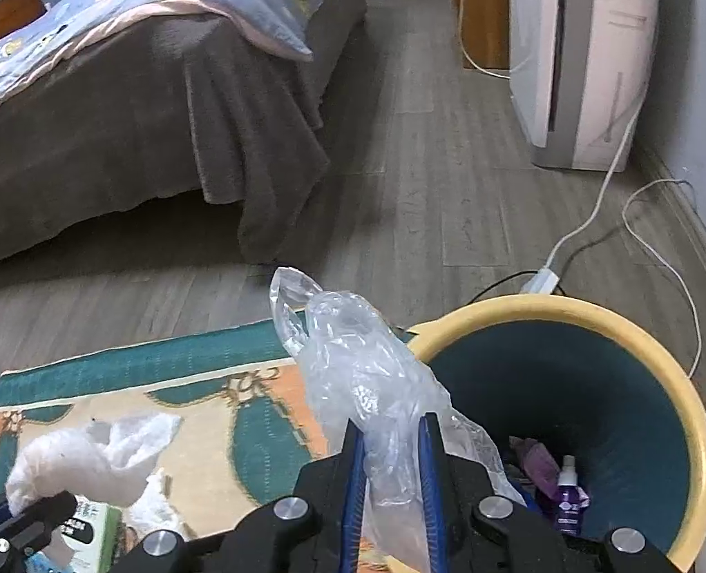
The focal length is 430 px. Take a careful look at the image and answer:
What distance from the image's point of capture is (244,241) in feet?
2.61

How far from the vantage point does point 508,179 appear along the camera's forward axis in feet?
2.82

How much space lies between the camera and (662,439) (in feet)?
0.85

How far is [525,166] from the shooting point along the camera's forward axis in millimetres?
883

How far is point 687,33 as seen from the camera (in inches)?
20.13

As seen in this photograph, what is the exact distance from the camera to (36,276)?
0.98 metres

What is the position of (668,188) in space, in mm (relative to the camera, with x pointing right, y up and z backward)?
(651, 226, -694)

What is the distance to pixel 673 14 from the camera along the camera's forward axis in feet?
1.75

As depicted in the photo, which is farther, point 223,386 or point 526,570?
point 223,386

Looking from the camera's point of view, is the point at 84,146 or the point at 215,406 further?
the point at 84,146

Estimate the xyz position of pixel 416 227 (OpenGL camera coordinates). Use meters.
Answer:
(0.119, 0.114, -0.799)

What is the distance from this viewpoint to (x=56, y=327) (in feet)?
2.68

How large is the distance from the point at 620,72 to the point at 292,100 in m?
0.65

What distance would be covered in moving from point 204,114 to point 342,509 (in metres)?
0.67

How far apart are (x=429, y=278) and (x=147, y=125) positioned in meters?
0.57

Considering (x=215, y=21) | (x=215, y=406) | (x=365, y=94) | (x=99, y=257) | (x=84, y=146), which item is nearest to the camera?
(x=215, y=406)

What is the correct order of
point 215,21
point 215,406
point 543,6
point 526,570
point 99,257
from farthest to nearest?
1. point 99,257
2. point 543,6
3. point 215,21
4. point 215,406
5. point 526,570

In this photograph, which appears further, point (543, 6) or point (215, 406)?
point (543, 6)

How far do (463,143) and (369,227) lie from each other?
1.227 ft

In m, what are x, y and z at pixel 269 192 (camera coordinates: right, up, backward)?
(-0.153, 0.171, -0.751)

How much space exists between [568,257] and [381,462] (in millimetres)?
702

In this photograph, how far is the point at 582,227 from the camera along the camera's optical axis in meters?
0.73

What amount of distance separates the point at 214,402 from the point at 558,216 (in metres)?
0.71
